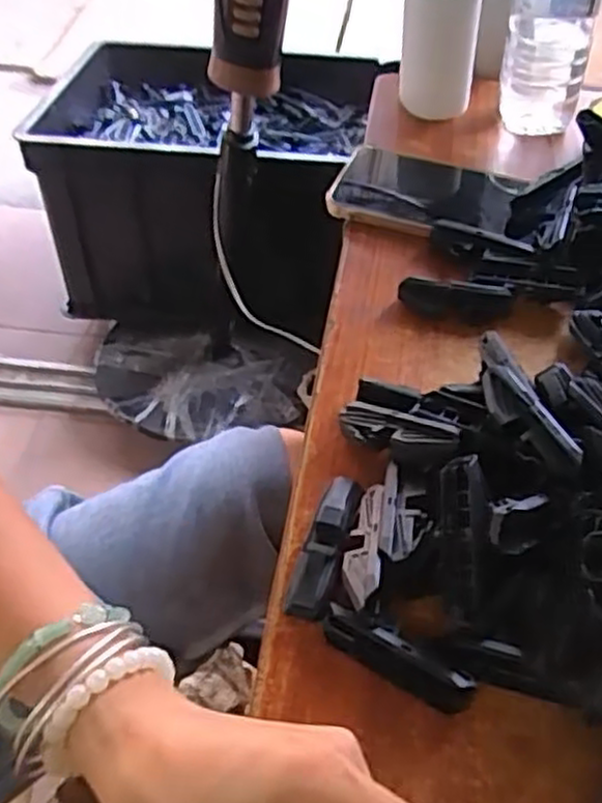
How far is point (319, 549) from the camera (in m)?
0.355
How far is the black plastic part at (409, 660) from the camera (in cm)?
32.9
